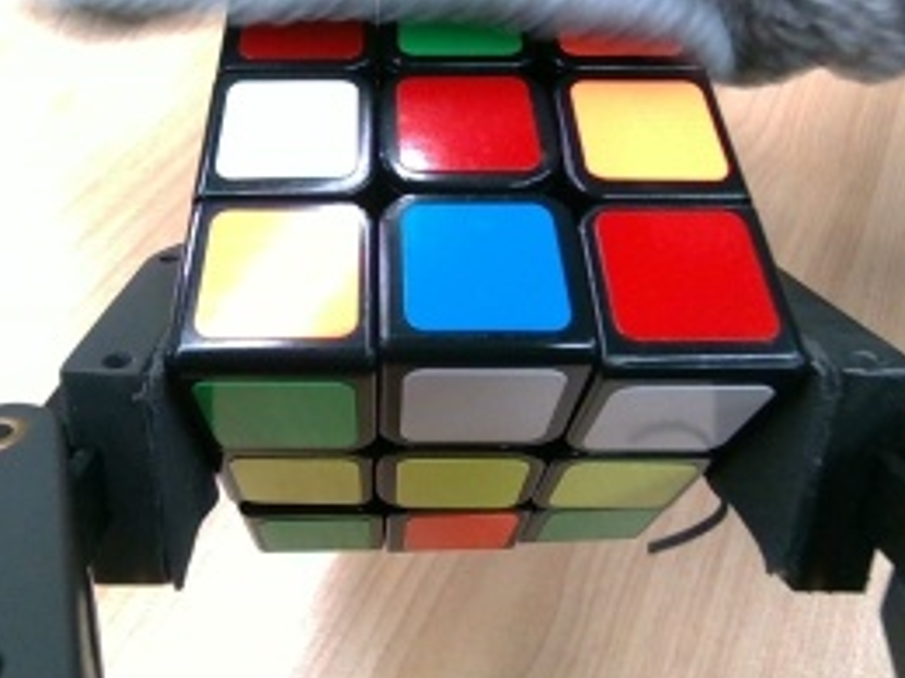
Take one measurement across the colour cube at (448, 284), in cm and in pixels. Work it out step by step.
Actual size ~ 5.9 cm
Opposite edges: (181, 289), (773, 279)
Size in the image = sqrt((773 - 181)**2 + (289 - 279)**2) = 592 px
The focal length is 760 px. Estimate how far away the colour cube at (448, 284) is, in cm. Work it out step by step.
Depth = focal length * actual size / size in the image = 760 * 5.9 / 592 = 7.6 cm
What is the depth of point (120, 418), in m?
0.072
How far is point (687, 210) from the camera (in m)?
0.080
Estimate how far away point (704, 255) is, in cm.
7.7
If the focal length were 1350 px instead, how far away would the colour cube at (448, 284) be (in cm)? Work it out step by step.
Depth = focal length * actual size / size in the image = 1350 * 5.9 / 592 = 13.5 cm
